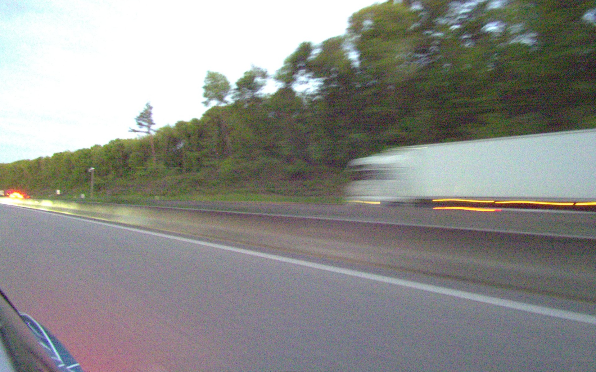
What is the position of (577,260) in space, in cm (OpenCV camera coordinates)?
(379, 98, 412)

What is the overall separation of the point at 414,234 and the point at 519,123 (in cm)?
3340

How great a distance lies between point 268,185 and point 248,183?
6.25 m

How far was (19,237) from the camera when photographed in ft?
33.3

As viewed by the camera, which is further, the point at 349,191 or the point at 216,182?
the point at 216,182

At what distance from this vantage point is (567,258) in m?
4.18

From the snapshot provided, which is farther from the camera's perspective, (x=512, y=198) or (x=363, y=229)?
(x=512, y=198)

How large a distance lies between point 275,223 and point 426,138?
2882 cm

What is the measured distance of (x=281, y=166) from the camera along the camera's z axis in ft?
144

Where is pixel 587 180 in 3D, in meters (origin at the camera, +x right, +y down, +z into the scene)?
(11.74, -0.19, 12.36)

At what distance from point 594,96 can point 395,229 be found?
3669 cm

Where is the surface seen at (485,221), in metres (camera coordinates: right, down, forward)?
(4.12, 0.76, 6.63)

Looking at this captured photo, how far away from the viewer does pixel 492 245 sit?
476 cm

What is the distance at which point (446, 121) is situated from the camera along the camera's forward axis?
3577 centimetres

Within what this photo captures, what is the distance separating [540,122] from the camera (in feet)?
98.3

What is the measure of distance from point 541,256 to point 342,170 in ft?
116

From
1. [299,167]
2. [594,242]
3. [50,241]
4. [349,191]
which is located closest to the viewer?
[594,242]

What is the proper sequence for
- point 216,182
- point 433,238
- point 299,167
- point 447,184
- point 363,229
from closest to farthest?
point 433,238 < point 363,229 < point 447,184 < point 299,167 < point 216,182

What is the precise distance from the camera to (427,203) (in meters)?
16.4

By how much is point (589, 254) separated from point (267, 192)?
128 feet

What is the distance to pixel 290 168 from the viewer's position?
44112 mm

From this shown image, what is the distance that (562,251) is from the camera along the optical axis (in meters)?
4.22
